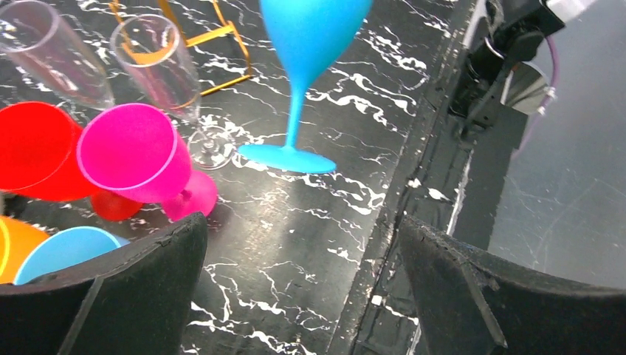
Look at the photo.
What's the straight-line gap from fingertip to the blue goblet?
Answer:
about 11.9 cm
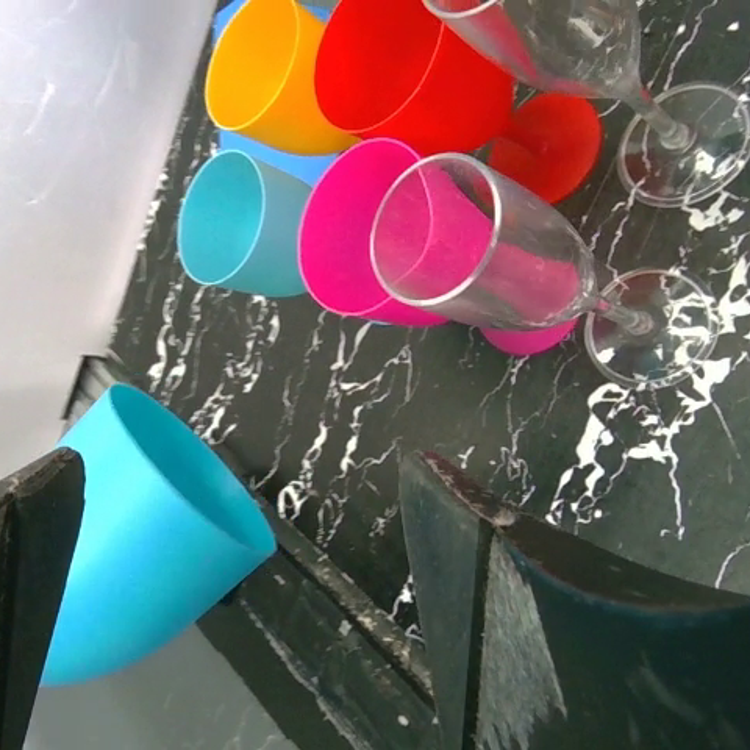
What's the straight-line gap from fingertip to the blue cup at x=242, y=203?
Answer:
about 32.7 cm
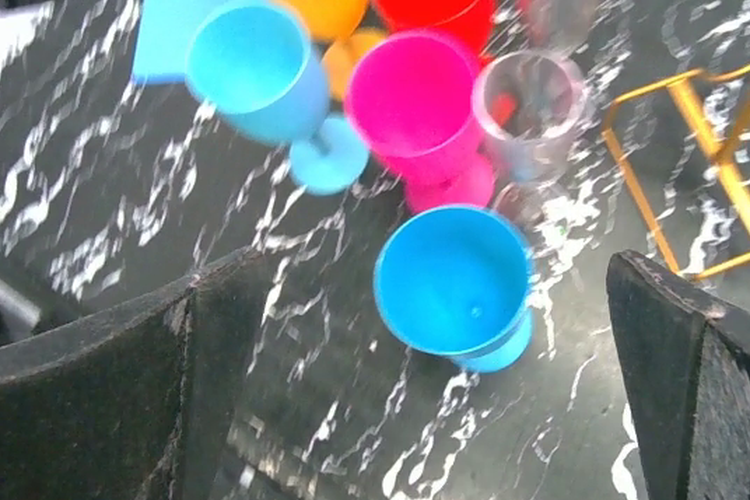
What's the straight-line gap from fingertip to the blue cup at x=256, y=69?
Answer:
about 35.3 cm
